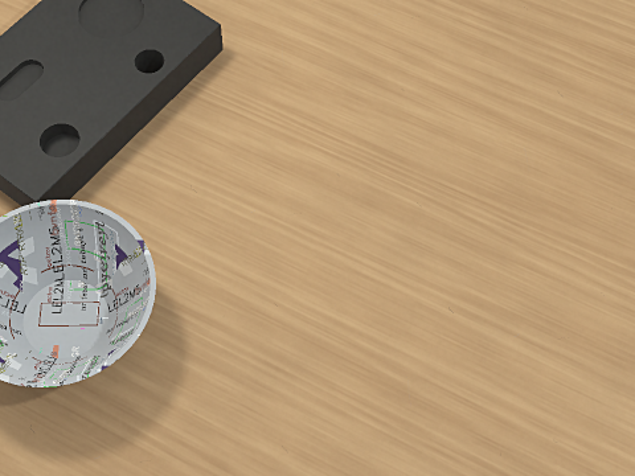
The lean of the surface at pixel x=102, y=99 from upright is 90 deg.
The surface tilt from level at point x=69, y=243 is 52 deg.
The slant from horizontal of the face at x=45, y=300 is 0 deg.
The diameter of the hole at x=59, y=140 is 25 mm.
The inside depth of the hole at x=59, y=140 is 12 mm.
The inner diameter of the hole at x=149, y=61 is 20 mm.
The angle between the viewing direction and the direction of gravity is 28 deg.
